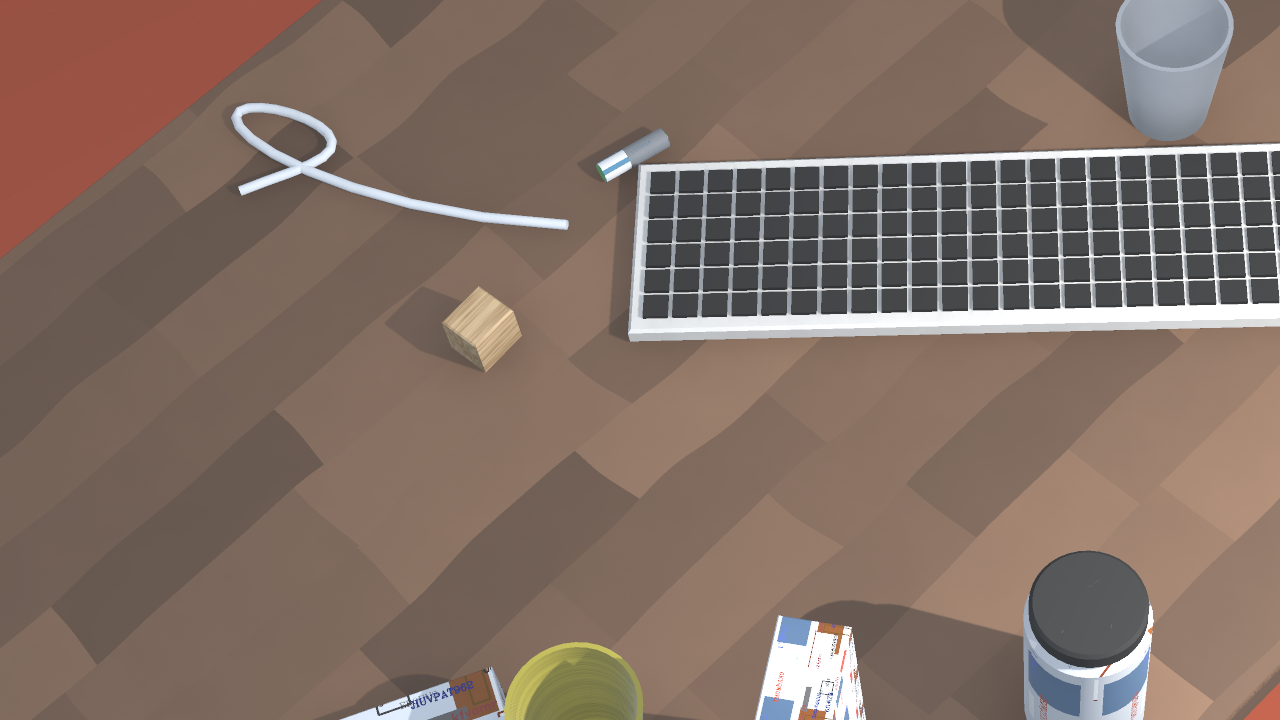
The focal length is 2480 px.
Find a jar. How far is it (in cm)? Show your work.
Position in the image: (1086, 640)
Opposite edges: (1024, 635), (1151, 635)
Apparent span = 1151 − 1024 = 127 px
Actual span ≈ 6.6 cm
Distance = focal length × actual span / apparent span = 2480 × 6.6 / 127 = 128.9 cm
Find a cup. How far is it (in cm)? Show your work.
Position in the image: (1172, 44)
Opposite edges: (1122, 70), (1220, 70)
Apparent span = 1220 − 1122 = 98 px
Actual span ≈ 6.0 cm
Distance = focal length × actual span / apparent span = 2480 × 6.0 / 98 = 151.8 cm
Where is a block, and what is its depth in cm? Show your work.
Position in the image: (482, 329)
Opposite edges: (459, 305), (505, 351)
Apparent span = √((505 − 459)² + (351 − 305)²) = 65 px
Actual span ≈ 4.2 cm
Distance = focal length × actual span / apparent span = 2480 × 4.2 / 65 = 160.2 cm
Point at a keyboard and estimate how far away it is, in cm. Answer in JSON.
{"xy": [958, 244], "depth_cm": 157.6}
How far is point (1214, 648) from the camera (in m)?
1.436
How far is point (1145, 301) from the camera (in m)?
1.537
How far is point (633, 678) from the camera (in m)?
1.388
